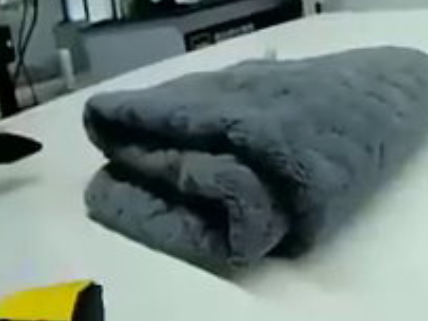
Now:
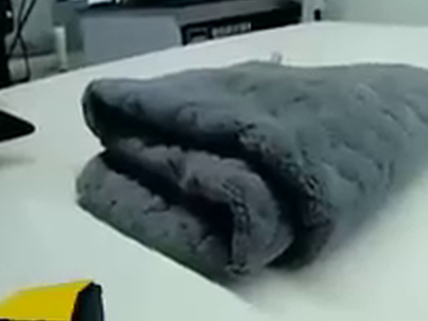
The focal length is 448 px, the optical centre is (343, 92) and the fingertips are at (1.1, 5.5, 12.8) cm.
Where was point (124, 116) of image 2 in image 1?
[122, 127]
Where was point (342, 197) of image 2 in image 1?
[331, 181]
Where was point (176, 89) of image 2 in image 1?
[169, 95]
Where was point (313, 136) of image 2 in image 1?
[298, 125]
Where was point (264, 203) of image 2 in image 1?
[256, 194]
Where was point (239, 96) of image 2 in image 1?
[231, 94]
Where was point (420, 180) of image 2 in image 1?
[416, 158]
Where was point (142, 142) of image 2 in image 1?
[141, 149]
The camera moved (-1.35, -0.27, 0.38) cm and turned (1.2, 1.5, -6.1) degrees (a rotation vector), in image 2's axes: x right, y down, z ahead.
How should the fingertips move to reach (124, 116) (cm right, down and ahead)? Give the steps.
Same point in image 1: (122, 127)
Lens distortion: too large to triangulate
Depth ≈ 23.4 cm
Right of the camera ≈ -12.6 cm
Down from the camera ≈ 1.4 cm
Offset = (right, down, depth) − fingertips = (-12.6, 1.4, 23.4) − (1.1, 5.5, 12.8) = (-13.7, -4.1, 10.6) cm
Between the fingers? no
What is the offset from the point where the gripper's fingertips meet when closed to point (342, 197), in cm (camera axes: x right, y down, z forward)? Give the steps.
Same point in image 1: (331, 181)
Lens distortion: small
With the camera's turn undone = (331, 181) rotated by (-1.2, -1.5, 6.1) degrees = (309, 188)
Disparity in x = 309 − 342 = -33 px
Pixels from centre = 309 − 343 = -34 px
Depth = (focal length × move right − pixels from centre × move ahead) ÷ disparity = (448 × (-1.35) − (-34) × 0.38) ÷ (-33) = (-604.8 − (-12.92)) ÷ (-33) = -591.88 ÷ (-33) = 17.9 cm
Right of the camera = (x − centre x) × depth ÷ focal length = (342 − 343) × 17.9 ÷ 448 = 0.0 cm
Down from the camera = (y − centre y) × depth ÷ focal length = (197 − 92) × 17.9 ÷ 448 = 4.2 cm
Offset = (right, down, depth) − fingertips = (0.0, 4.2, 17.9) − (1.1, 5.5, 12.8) = (-1.1, -1.3, 5.1) cm
Between the fingers? no
